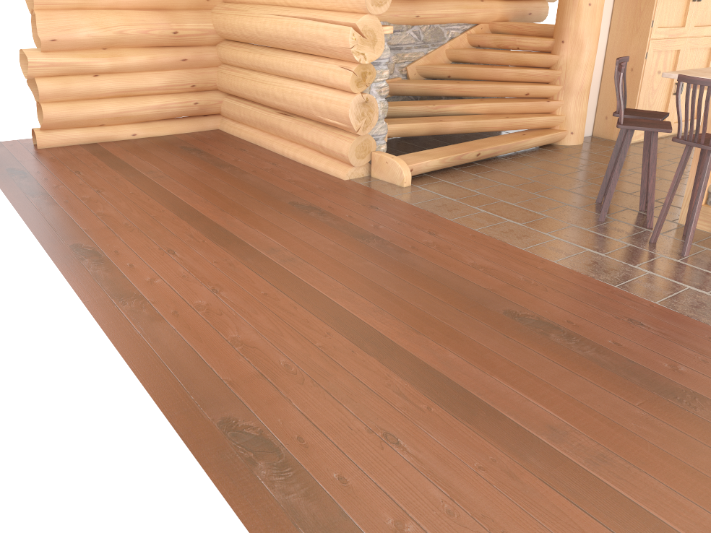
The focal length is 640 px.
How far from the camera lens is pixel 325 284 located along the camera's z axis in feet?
14.3

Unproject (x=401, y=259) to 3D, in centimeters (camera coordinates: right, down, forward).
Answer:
(34, -5, 479)

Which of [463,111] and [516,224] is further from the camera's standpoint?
[463,111]

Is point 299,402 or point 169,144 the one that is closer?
point 299,402

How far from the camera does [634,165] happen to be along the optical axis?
7455 mm

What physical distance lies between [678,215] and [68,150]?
264 inches

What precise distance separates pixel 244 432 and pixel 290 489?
1.41 ft

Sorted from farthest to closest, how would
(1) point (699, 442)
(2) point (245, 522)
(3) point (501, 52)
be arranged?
(3) point (501, 52) → (1) point (699, 442) → (2) point (245, 522)

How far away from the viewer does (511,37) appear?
8370 mm

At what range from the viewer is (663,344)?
3.70 m

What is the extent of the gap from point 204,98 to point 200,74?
1.05 feet

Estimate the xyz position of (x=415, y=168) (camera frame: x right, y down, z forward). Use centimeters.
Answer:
(63, -101, 663)

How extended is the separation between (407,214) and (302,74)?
91.2 inches

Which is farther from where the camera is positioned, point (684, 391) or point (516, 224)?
point (516, 224)

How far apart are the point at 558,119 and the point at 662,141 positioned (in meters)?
1.65

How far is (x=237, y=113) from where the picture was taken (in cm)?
851

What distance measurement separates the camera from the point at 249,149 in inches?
309

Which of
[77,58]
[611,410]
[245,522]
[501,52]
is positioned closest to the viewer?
[245,522]

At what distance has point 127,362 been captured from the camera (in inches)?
135

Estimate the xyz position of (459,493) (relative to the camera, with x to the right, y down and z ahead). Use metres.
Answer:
(0.42, 0.92, 2.59)

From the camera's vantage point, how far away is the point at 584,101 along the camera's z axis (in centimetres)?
824

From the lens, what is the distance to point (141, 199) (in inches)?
236

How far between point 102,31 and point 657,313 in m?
6.80
